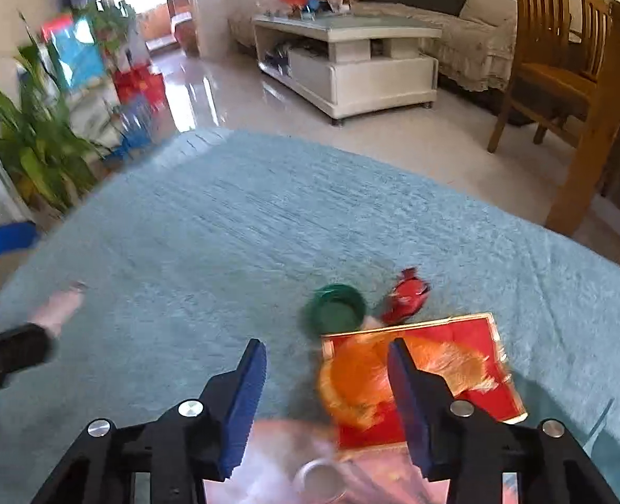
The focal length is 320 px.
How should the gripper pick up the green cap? Grip it gently by its sides and lift it straight up.
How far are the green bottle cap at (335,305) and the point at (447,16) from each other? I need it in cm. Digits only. 236.2
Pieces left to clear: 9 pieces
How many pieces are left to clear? There are 9 pieces left to clear.
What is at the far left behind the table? It is a leafy green plant.
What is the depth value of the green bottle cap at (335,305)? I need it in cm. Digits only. 18.5
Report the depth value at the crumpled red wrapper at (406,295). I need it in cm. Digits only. 17.5
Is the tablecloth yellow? No, the tablecloth is blue.
